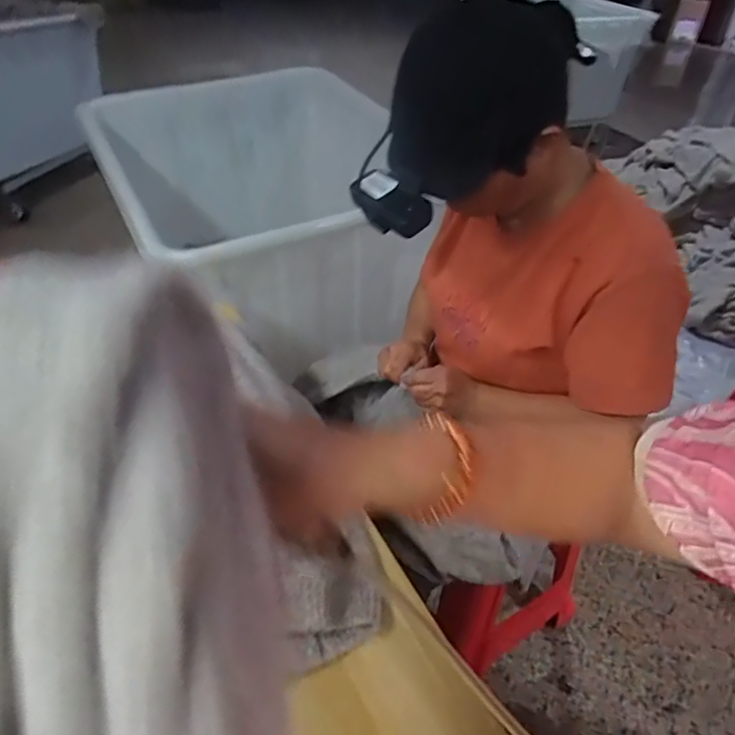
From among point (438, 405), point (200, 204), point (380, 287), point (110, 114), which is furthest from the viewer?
point (200, 204)

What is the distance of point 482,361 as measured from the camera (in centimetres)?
80.7

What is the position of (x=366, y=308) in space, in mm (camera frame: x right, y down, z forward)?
(-1, -132, 1302)

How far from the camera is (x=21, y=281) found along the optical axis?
0.694ft

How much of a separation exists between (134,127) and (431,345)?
3.681 ft

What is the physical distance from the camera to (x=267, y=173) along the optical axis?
166.2 cm

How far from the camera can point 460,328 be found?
0.89 metres

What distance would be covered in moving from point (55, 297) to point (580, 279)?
0.62 metres

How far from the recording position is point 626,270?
0.68 meters

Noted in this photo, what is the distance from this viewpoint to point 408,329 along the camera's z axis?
0.98 m

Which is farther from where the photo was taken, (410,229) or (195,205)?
(195,205)

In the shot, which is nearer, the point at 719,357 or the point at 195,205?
the point at 195,205

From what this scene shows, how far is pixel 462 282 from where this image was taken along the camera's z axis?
0.94m

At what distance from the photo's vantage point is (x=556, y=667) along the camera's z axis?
1.30 meters

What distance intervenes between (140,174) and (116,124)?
0.15 m

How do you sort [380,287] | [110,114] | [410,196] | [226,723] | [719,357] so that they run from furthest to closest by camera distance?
[719,357]
[110,114]
[380,287]
[410,196]
[226,723]

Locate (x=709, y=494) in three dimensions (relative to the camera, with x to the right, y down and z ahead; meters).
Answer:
(0.162, 0.060, 0.276)

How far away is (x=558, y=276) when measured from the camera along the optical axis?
2.275ft

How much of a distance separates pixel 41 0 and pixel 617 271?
2325mm

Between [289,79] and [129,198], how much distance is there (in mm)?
569

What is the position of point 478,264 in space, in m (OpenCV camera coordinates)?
(0.170, -0.157, 0.886)

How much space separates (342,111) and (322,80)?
85mm
